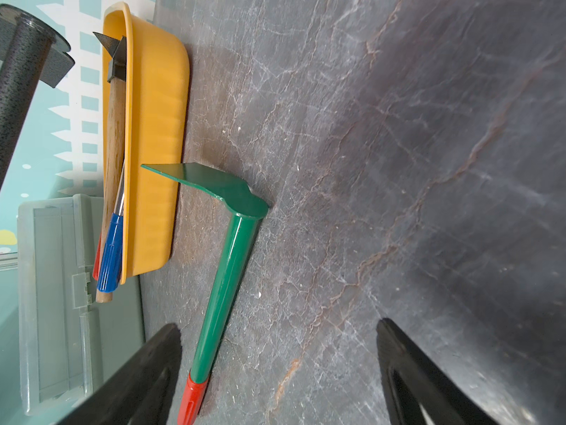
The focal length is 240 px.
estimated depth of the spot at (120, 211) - 33.1 centimetres
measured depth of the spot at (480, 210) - 9.6 centimetres
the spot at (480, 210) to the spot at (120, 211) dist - 38.8 centimetres
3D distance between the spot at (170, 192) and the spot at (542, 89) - 35.2 centimetres
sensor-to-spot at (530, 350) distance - 8.9 centimetres
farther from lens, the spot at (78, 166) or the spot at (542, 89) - the spot at (78, 166)
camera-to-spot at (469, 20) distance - 9.4 centimetres
